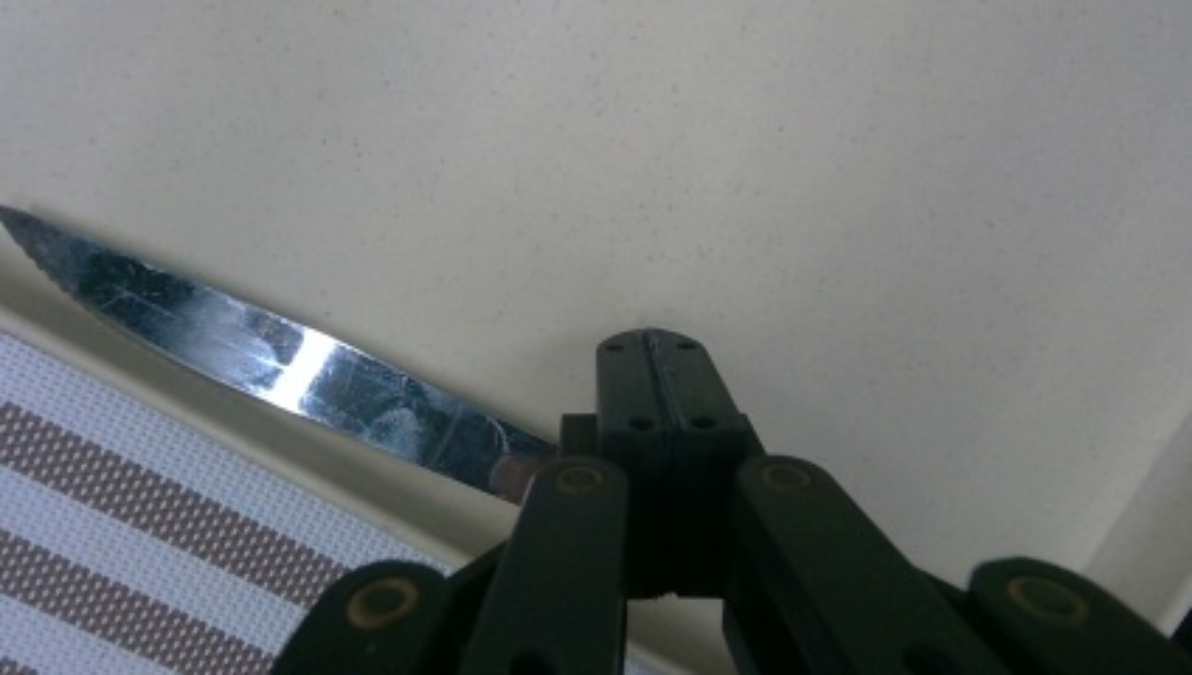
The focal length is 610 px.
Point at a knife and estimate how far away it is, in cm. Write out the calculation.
Location: (243, 344)
Opposite edges: (252, 394), (283, 318)
Size in pixels = sqrt((283 - 252)^2 + (394 - 318)^2) = 82 px
Real size ≈ 1.6 cm
Distance = focal length * real size / size in pixels = 610 * 1.6 / 82 = 11.9 cm
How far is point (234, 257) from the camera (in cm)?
11.3
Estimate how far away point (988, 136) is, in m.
0.117
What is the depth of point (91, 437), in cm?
12.0
